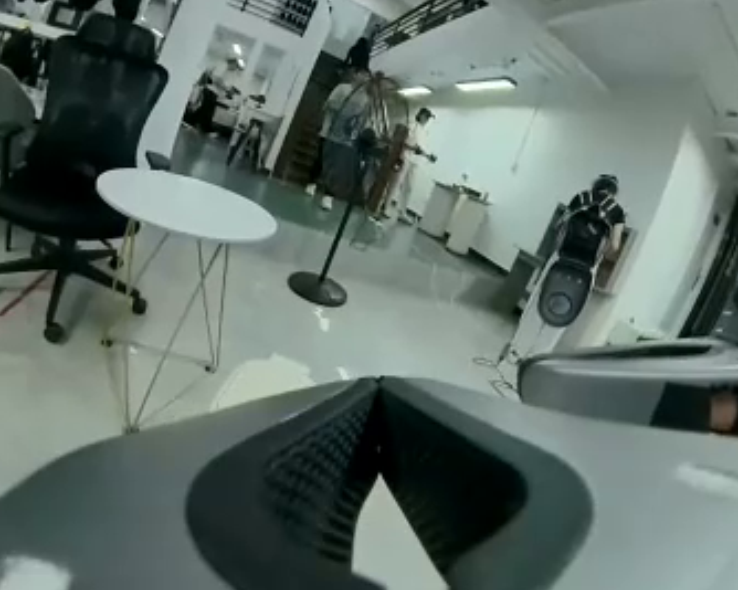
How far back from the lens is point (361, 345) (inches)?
Roughly 73.4 in from the viewpoint.
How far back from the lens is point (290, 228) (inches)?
Roughly 94.7 in from the viewpoint.
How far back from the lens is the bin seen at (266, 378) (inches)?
Roughly 29.6 in from the viewpoint.
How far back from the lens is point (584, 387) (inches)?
Roughly 4.6 in from the viewpoint.
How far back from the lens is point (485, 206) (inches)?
Roughly 155.8 in from the viewpoint.
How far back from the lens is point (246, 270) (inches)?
Roughly 81.6 in from the viewpoint.
